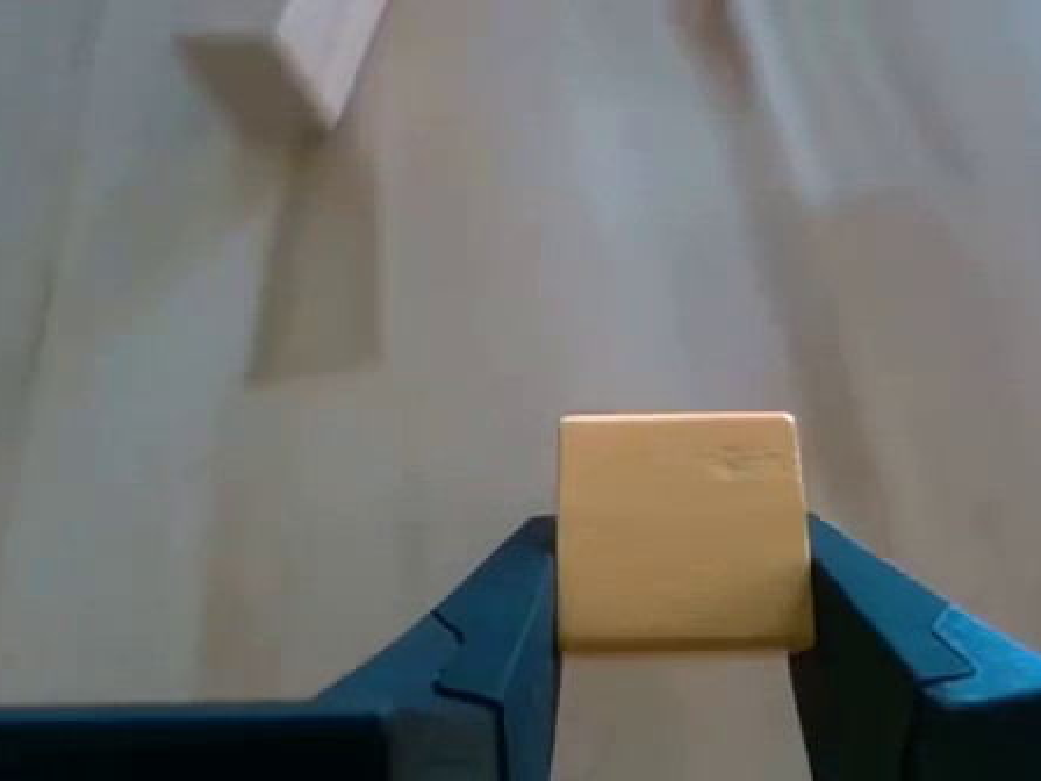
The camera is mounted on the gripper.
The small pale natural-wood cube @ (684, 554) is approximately 0.029m in width.
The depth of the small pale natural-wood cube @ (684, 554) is 0.090m.
